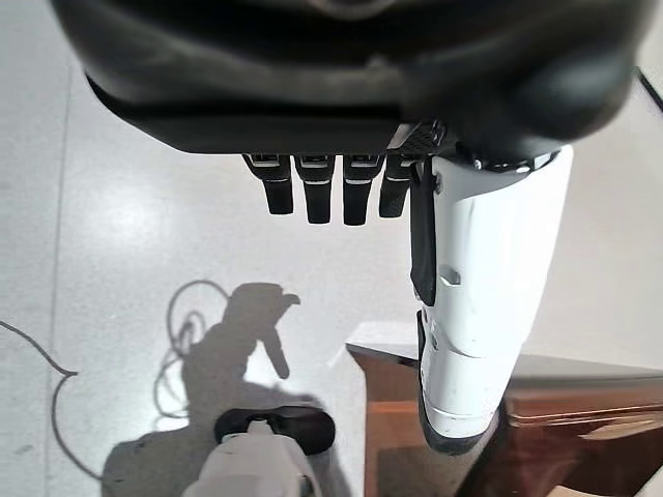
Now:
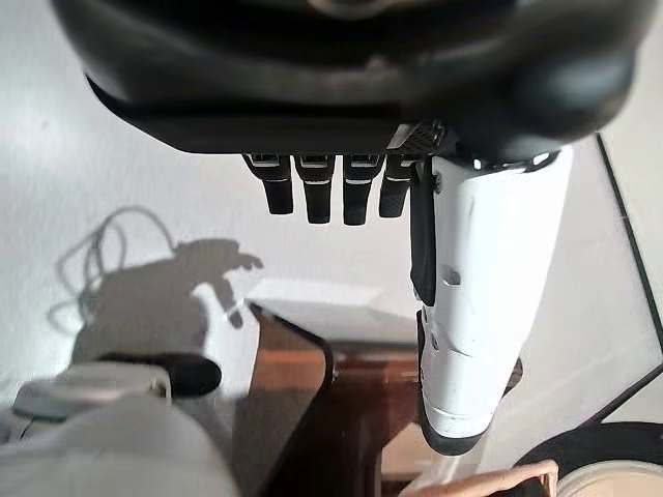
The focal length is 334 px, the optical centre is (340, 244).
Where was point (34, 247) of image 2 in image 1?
[158, 313]
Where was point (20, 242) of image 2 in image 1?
[146, 309]
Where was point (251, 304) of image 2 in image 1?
[351, 351]
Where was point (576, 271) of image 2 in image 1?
out of view
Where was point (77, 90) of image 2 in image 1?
[183, 170]
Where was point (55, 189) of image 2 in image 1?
[172, 258]
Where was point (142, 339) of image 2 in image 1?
[256, 395]
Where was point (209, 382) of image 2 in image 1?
[325, 439]
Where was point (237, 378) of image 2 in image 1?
[351, 434]
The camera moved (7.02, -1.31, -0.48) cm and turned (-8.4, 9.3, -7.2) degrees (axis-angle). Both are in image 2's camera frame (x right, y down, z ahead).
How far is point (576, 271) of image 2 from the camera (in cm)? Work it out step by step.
Same point in image 1: out of view, so can't triangulate
Estimated depth ≈ 119.5 cm
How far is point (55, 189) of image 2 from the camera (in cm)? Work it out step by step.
Same point in image 1: (172, 258)
Lens distortion: small
With the camera's turn undone = (172, 258) rotated by (8.4, -9.3, 7.2) degrees = (98, 180)
Parallax in x = 98 − 55 = 43 px
Pixels from centre = 98 − 340 = -242 px
Depth = (focal length × move right − pixels from centre × move ahead) / parallax = (334 × 7.02 − (-242) × (-0.48)) / 43 = (2344.68 − 116.16) / 43 = 2228.52 / 43 = 51.8 cm
